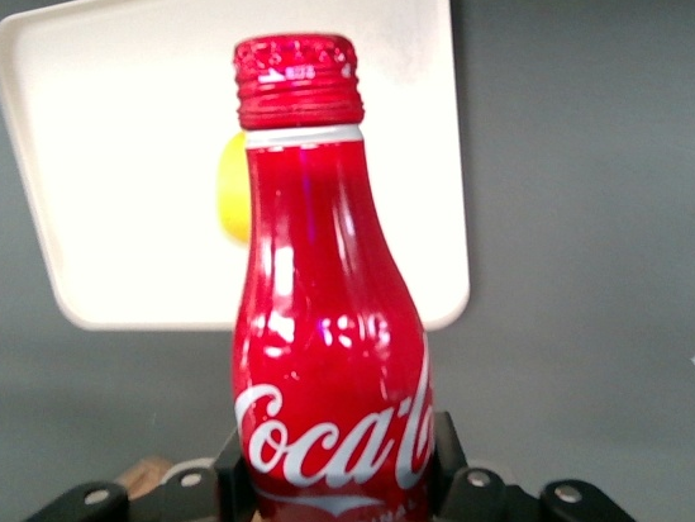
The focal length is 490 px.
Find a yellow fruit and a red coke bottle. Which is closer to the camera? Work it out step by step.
Yellow fruit: pixel (231, 190), depth ≈ 32.8 cm
Red coke bottle: pixel (327, 342), depth ≈ 9.8 cm
Depths: 9.8 < 32.8
Answer: red coke bottle
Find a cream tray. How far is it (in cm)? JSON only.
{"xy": [114, 128], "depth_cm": 40.2}
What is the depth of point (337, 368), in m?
0.098
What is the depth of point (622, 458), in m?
0.366
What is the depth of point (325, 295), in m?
0.098
